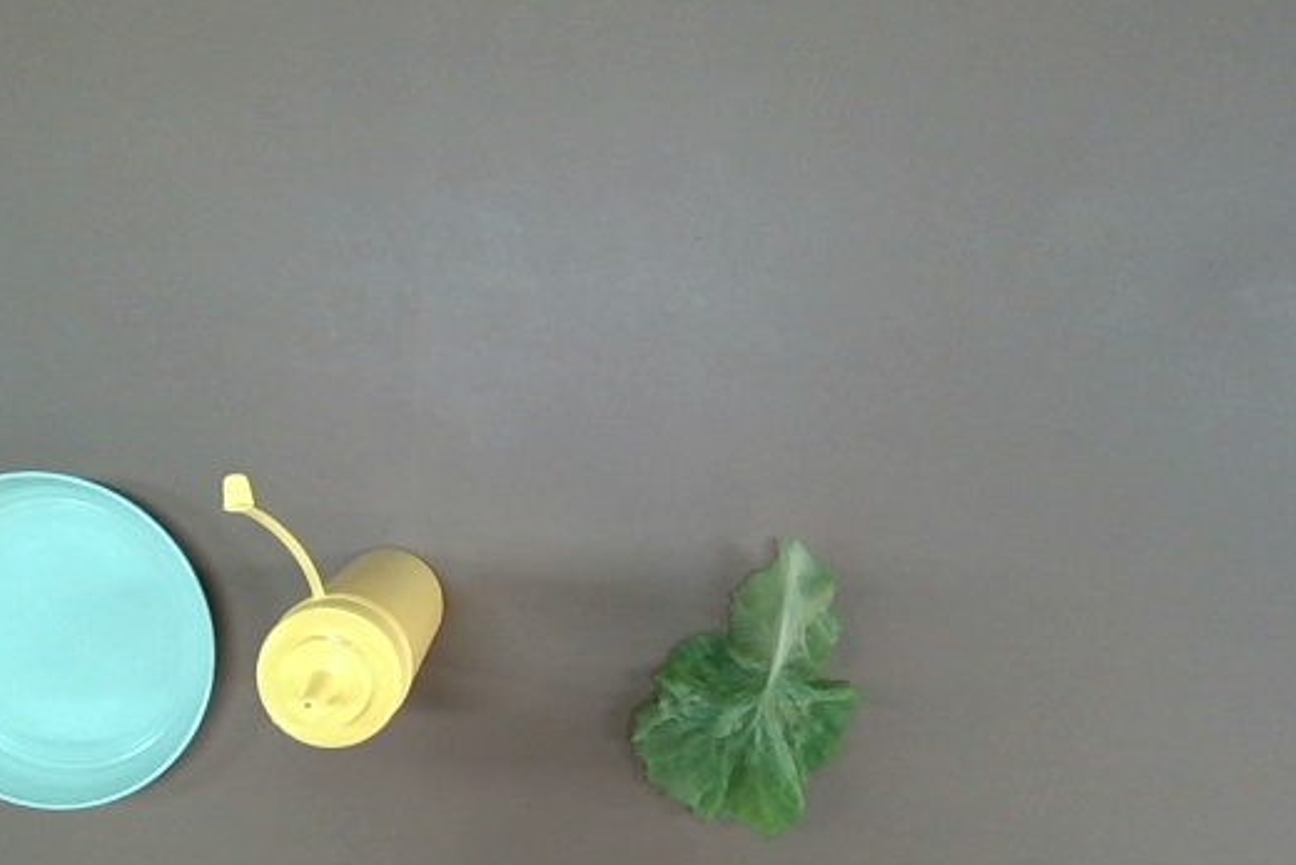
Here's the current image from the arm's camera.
depth of the lettuce leaf
I need it in millimeters.
545mm
Let's figure out how wide the lettuce leaf is. I need it in millimeters.
107mm
Longest visible extent of the lettuce leaf? I need it in millimeters.
160mm
